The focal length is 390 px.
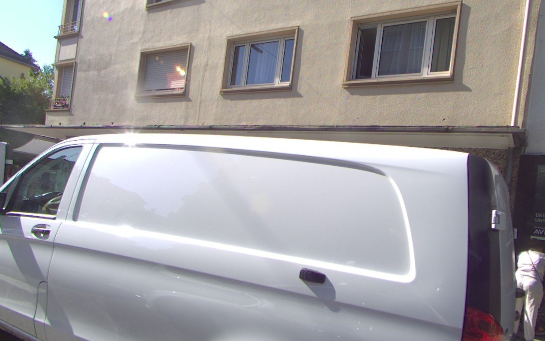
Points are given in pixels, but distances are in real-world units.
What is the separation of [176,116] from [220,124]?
1.84 meters

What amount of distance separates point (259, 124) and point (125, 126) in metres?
5.51

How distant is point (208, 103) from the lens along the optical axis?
36.8ft

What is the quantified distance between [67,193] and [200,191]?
126 cm

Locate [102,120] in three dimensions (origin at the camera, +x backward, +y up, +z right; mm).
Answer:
(-14087, 1579, -5704)

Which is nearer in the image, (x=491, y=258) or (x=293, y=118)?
(x=491, y=258)

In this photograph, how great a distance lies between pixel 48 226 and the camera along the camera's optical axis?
2.97 m

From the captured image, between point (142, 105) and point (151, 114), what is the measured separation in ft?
2.01

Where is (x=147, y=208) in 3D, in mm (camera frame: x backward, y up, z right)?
(-2491, -234, -767)

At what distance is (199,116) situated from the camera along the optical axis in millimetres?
11280

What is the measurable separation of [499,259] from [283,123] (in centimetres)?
829

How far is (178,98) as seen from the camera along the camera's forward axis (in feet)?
39.1

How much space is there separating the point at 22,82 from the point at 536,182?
42798mm

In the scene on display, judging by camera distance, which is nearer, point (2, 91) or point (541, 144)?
point (541, 144)

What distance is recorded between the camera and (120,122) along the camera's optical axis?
13.5m

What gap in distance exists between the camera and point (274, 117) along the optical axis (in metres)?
9.73

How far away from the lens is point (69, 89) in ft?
52.9

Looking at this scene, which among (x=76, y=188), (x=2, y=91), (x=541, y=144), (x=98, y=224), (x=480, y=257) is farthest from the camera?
(x=2, y=91)

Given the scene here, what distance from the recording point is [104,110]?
14.1 metres

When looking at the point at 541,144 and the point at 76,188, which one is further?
the point at 541,144

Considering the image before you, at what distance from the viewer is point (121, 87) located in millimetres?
13636

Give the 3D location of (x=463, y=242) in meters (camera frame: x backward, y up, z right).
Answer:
(-1.35, -0.25, 0.69)

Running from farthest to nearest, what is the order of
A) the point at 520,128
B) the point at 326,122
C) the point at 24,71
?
1. the point at 24,71
2. the point at 326,122
3. the point at 520,128
